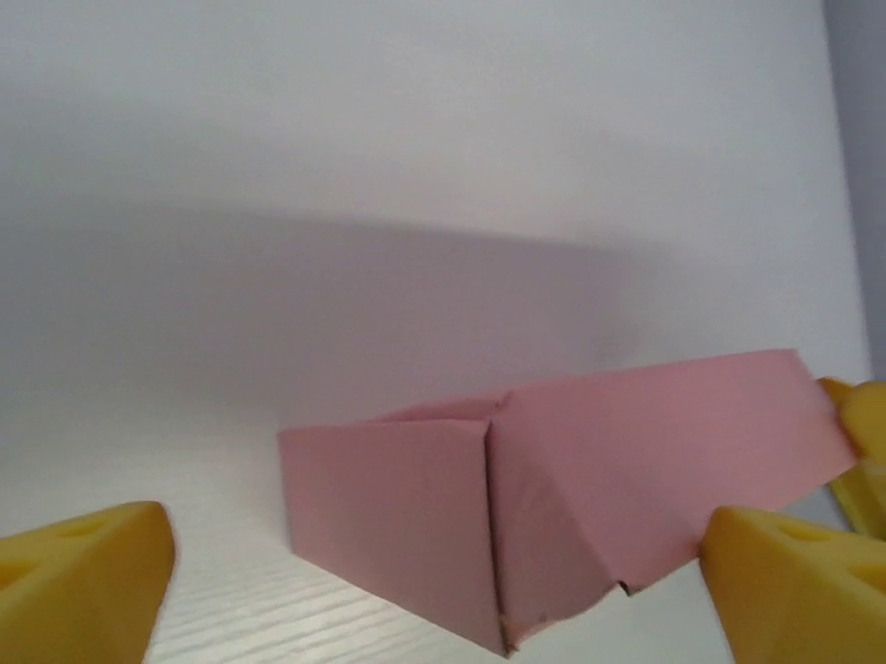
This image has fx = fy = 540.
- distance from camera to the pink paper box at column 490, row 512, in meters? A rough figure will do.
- ~0.10 meters
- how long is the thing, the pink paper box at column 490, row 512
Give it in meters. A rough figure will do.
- ~0.16 meters
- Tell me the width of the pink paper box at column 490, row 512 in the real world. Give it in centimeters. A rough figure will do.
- ~4 centimeters
